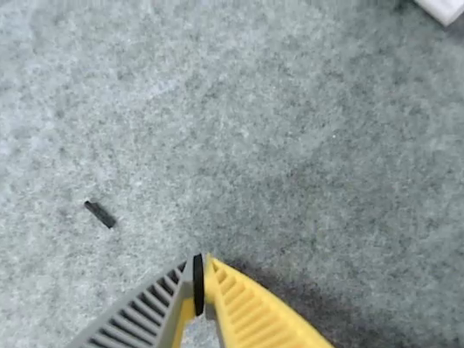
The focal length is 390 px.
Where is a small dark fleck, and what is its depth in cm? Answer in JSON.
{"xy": [100, 214], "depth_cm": 14.2}
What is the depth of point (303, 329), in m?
0.095
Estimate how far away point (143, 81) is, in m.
0.144
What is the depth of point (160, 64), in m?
0.143
